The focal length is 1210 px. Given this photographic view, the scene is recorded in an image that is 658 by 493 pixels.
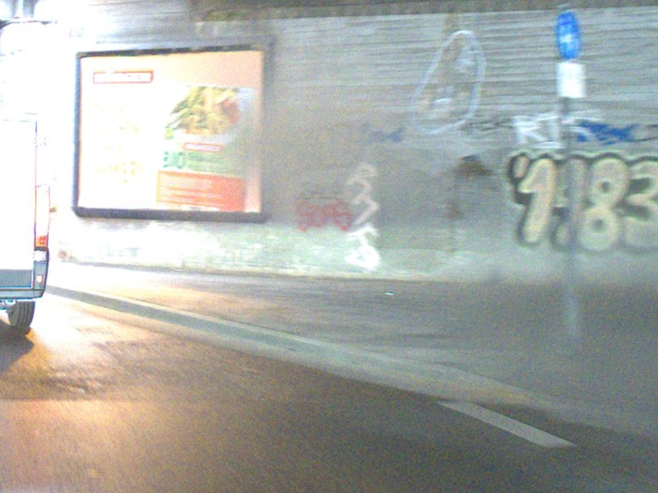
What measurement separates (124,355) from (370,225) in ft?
28.0

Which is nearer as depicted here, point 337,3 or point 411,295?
point 411,295

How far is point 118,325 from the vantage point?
44.5ft

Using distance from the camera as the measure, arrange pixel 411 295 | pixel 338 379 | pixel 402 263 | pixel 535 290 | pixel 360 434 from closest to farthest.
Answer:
1. pixel 360 434
2. pixel 338 379
3. pixel 411 295
4. pixel 535 290
5. pixel 402 263

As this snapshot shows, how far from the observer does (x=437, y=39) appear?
1869cm

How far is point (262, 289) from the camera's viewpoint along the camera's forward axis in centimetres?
1705

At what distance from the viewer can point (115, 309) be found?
49.2ft

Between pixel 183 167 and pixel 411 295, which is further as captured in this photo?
pixel 183 167

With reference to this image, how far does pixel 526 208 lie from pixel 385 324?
5962 millimetres

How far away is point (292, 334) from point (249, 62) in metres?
8.63

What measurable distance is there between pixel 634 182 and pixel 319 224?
15.8 ft

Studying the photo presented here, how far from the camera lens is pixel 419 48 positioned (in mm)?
18821

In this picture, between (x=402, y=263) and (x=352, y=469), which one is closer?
(x=352, y=469)

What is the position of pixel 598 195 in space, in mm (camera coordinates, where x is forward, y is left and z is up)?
(17887, -3840, 709)

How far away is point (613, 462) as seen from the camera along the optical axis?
7391 mm

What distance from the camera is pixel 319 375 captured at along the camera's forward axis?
10.3 metres

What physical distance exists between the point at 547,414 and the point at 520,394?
0.76 m

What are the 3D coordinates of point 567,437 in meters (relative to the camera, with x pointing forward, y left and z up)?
(7.98, -1.50, -1.15)

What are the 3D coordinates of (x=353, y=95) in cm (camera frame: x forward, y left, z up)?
(1925, -38, 228)

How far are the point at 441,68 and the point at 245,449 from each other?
39.8ft

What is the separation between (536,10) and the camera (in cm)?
1814

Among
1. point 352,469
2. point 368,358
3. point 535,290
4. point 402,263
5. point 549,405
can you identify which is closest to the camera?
point 352,469

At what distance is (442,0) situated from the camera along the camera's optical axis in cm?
1866
